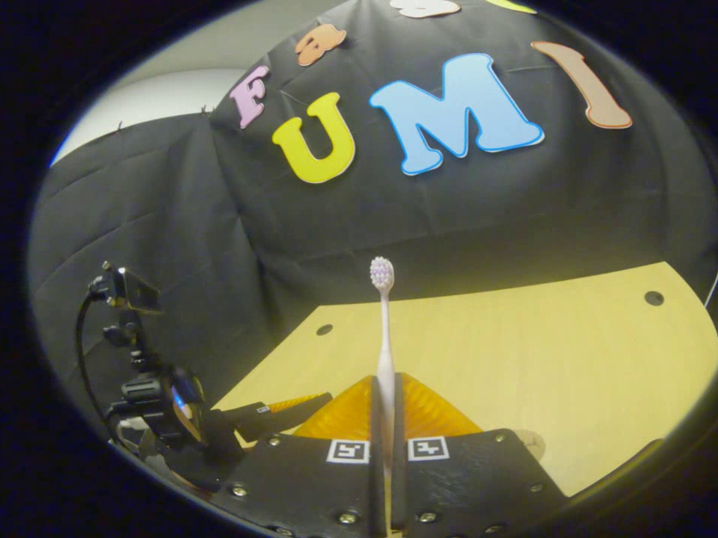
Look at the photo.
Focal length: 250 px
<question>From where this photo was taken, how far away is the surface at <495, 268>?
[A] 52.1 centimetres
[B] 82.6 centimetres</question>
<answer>[A]</answer>
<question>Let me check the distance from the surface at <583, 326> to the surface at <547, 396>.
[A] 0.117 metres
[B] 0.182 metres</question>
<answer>[B]</answer>
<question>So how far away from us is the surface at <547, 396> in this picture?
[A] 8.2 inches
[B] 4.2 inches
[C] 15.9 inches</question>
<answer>[A]</answer>
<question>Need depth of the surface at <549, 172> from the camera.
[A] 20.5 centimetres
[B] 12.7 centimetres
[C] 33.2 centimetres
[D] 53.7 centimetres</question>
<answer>[C]</answer>
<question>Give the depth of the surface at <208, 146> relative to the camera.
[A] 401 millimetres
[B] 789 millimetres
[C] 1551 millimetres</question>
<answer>[B]</answer>
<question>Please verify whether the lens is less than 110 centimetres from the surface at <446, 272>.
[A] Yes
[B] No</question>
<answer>[A]</answer>
